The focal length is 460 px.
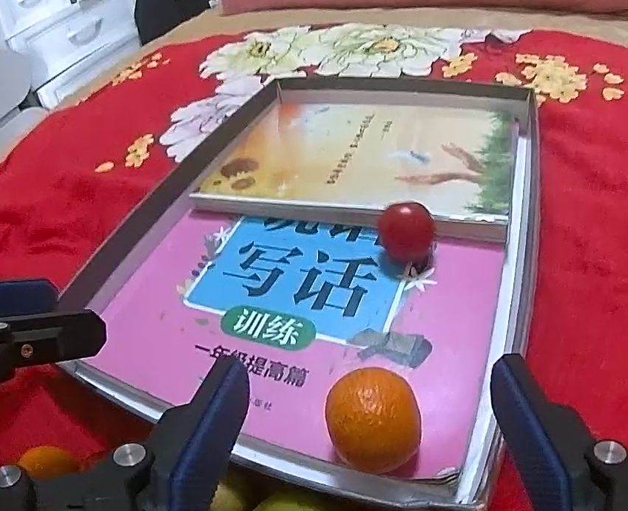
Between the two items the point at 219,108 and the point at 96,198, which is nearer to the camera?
the point at 96,198

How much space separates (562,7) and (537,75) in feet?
1.046

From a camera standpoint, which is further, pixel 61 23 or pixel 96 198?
pixel 61 23

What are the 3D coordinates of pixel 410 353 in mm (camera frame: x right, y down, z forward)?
(42, 43, 193)

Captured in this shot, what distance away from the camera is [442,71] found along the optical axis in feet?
1.265

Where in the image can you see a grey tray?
[519,244]

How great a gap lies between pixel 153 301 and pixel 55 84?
131.8 cm

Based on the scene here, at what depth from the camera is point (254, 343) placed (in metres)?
0.215

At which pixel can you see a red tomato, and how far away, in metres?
[406, 231], 0.220 metres

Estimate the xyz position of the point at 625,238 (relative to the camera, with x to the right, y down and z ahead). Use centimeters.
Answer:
(16.7, -0.8, 20.3)

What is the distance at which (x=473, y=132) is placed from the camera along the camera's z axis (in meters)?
0.300

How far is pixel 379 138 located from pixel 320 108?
77 millimetres

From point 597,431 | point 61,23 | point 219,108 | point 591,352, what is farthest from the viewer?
point 61,23

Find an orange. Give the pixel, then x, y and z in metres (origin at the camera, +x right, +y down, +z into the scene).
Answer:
[373,418], at (0.018, 0.053, 0.139)

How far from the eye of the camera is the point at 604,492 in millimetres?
57

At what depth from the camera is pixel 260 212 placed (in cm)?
28.2

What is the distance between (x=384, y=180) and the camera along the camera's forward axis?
274 millimetres

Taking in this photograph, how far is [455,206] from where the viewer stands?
9.40 inches

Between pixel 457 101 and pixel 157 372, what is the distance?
0.284 meters

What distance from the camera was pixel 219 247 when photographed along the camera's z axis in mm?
273
